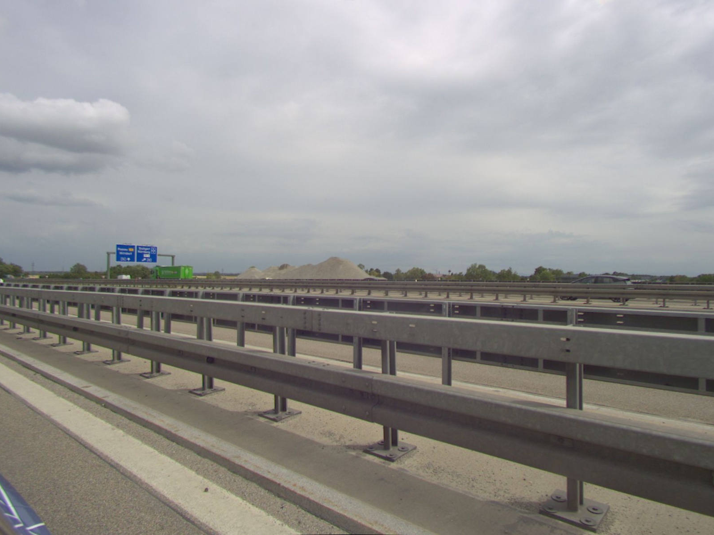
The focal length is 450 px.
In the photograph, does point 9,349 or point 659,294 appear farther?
point 659,294

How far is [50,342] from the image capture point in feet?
30.2

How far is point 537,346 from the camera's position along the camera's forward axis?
9.06 m

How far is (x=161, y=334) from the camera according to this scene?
35.9ft

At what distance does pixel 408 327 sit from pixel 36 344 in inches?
346

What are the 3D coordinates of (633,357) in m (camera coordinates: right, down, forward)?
(4.87, 1.54, 7.90)

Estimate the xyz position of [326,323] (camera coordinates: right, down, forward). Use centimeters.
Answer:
(-94, 169, 1374)

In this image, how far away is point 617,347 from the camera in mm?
8751

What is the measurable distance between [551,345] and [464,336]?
2010mm

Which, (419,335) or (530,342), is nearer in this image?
(530,342)

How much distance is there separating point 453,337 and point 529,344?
179cm

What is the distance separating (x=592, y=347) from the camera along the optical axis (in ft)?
29.0

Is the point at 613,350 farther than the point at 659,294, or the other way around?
the point at 659,294

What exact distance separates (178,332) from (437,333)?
275 inches

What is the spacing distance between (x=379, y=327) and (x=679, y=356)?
6.91m

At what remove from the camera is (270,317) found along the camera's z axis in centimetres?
1611

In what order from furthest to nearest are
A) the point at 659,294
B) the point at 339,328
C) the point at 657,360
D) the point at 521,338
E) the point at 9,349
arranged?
the point at 659,294
the point at 339,328
the point at 521,338
the point at 9,349
the point at 657,360

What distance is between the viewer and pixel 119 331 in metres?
11.1

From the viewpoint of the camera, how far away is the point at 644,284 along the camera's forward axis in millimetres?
19655

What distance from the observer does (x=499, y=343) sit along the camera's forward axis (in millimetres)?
9542

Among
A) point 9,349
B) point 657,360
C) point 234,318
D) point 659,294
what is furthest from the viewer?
point 659,294

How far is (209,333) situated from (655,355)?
9956 mm

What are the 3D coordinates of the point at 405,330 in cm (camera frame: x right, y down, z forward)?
(131, 164, 1194)
